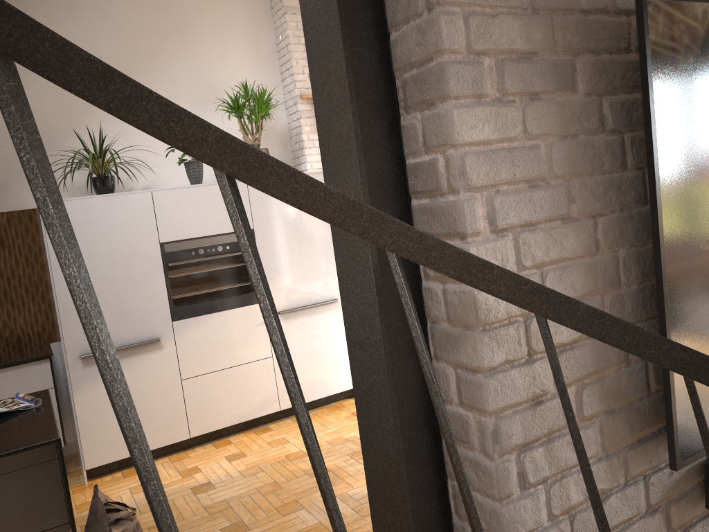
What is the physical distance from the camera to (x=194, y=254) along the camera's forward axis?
468 centimetres

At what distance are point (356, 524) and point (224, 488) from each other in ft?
3.55

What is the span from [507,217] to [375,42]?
38 centimetres

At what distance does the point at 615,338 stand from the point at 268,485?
3.43m

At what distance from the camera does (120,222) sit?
14.5 ft

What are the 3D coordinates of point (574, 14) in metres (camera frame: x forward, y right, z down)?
(1.08, 0.39, -0.40)

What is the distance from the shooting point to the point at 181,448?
15.4ft

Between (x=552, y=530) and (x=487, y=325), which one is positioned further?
(x=552, y=530)

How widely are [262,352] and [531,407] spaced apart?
162 inches

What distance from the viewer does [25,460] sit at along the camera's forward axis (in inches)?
108

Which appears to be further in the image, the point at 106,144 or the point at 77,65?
the point at 106,144

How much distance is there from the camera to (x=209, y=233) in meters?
4.74

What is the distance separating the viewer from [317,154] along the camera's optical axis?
575 centimetres

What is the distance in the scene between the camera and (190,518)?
3.60 meters

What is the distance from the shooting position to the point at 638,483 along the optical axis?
1.15 metres

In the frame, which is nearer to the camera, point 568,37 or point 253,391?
point 568,37

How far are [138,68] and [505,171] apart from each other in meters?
4.94

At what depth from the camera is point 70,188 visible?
4.99 meters

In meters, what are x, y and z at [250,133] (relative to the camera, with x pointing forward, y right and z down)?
(5.32, -0.90, -0.92)

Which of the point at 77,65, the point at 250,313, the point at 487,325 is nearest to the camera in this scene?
the point at 77,65

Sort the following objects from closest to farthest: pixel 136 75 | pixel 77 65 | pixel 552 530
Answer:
pixel 77 65
pixel 552 530
pixel 136 75

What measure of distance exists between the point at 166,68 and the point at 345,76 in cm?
484

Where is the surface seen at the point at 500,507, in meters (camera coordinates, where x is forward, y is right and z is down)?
(0.98, 0.23, 0.43)
